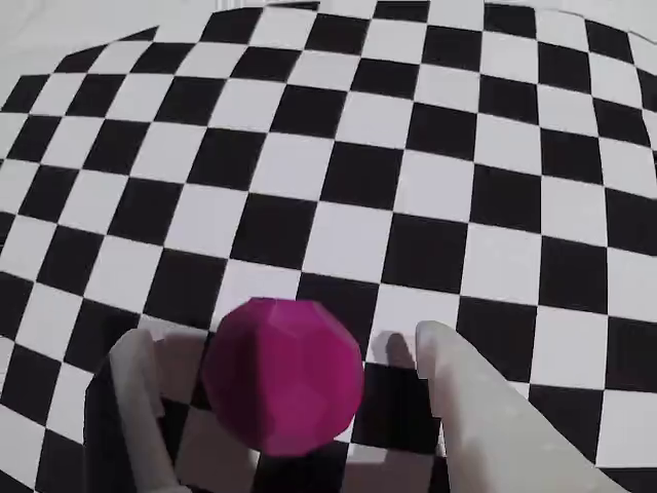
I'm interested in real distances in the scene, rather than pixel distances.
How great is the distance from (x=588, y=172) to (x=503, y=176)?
28 mm

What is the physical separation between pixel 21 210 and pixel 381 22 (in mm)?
141

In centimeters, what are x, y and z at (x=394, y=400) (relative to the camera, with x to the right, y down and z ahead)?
(0.6, 3.7, 12.7)

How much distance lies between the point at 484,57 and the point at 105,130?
0.129m

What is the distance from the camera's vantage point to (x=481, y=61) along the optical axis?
176 mm

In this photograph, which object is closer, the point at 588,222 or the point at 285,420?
the point at 285,420

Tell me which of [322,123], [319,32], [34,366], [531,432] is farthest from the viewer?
[319,32]

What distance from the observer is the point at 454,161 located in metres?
0.156

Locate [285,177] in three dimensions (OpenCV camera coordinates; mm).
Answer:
(-23, -18, 154)

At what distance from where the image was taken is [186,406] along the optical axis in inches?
4.99

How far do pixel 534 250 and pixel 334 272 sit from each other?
0.052 m

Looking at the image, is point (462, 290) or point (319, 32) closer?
point (462, 290)

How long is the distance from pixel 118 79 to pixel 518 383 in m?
0.163

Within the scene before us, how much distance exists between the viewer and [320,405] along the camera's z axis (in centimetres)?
10.1

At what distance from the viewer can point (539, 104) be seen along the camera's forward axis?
167 mm

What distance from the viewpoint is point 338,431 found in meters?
0.108

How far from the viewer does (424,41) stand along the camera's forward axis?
0.593ft

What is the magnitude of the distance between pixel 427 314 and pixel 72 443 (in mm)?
100

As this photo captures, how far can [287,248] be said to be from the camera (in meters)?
0.145

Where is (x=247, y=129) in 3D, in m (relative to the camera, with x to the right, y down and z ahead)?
(-0.036, -0.033, 0.162)

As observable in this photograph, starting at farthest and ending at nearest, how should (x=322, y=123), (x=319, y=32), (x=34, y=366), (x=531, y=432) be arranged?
(x=319, y=32), (x=322, y=123), (x=34, y=366), (x=531, y=432)

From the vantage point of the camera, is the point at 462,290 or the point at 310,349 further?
the point at 462,290

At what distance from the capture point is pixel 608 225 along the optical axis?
0.479ft
